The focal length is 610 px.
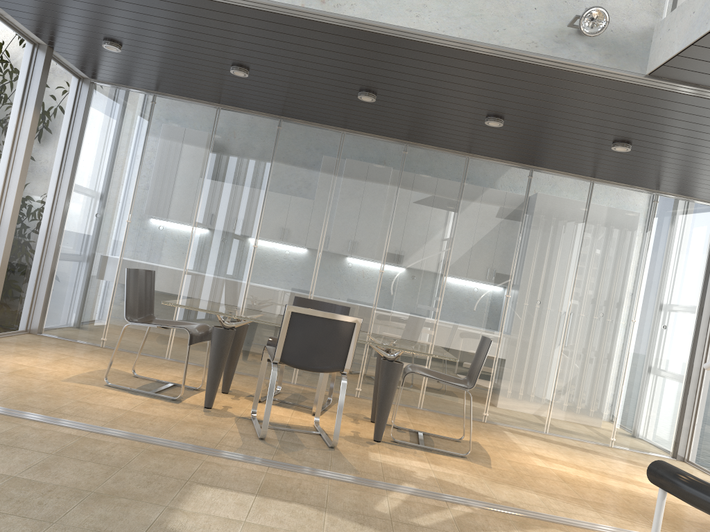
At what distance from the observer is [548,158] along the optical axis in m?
5.96

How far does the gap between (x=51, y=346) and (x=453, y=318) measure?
3.96 meters

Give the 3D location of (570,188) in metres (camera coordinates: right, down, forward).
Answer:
(2.25, -0.81, 6.42)

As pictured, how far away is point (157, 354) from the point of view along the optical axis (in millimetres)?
6349

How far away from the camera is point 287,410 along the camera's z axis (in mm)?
5123

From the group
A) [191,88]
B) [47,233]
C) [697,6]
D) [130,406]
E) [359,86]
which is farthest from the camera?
[47,233]

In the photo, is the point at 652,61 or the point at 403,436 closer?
the point at 652,61

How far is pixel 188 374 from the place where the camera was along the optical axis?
229 inches

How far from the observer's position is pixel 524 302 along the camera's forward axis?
636 centimetres

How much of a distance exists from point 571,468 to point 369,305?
2.43m

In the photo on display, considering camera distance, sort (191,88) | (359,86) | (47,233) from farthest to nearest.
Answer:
(47,233) > (191,88) > (359,86)

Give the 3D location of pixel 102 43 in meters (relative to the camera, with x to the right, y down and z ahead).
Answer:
(-2.10, -1.85, 5.11)

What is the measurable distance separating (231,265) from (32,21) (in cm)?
275

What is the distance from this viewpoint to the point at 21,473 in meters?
2.81

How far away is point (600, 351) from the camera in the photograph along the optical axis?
636 centimetres

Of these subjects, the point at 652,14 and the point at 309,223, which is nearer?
the point at 652,14

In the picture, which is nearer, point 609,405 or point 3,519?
point 3,519

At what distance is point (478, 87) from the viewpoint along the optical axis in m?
4.41

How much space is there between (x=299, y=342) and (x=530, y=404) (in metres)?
3.24

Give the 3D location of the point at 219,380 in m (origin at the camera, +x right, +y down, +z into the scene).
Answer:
(-1.03, 0.87, 4.67)

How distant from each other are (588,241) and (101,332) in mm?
5125

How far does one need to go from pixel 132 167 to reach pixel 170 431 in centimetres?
341

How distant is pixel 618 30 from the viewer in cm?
367
